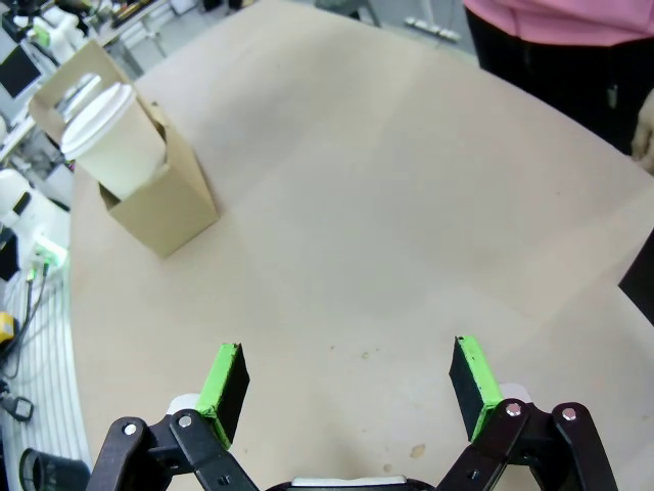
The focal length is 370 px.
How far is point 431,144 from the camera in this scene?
349 millimetres

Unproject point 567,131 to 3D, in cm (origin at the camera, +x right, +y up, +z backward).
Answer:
(24.0, 12.2, -30.3)

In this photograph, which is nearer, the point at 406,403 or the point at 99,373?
the point at 406,403

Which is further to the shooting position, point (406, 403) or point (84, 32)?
point (84, 32)

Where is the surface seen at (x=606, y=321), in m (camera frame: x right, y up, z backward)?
(0.201, -0.049, -0.211)

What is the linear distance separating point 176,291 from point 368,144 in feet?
0.825

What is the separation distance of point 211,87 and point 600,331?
649 mm

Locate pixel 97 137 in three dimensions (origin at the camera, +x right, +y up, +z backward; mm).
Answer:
(-192, 97, -260)

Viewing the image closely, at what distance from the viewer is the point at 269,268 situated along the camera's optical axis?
336 mm

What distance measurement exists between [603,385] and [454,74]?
14.58 inches

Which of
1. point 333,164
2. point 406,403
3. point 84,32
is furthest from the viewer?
point 84,32

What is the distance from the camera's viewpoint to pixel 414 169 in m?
0.340

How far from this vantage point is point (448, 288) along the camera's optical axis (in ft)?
0.885

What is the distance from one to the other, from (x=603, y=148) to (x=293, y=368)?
1.146ft

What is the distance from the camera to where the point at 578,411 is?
0.261 ft

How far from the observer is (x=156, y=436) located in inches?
3.49

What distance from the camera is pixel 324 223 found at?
0.342 m

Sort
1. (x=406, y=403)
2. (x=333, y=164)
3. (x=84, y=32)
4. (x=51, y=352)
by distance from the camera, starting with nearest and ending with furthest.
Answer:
(x=406, y=403)
(x=333, y=164)
(x=51, y=352)
(x=84, y=32)

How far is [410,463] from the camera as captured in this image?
214 mm

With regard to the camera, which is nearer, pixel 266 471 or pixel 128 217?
pixel 266 471

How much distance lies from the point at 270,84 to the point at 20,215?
61.4 cm

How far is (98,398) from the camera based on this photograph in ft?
1.072

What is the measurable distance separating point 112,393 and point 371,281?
0.287m
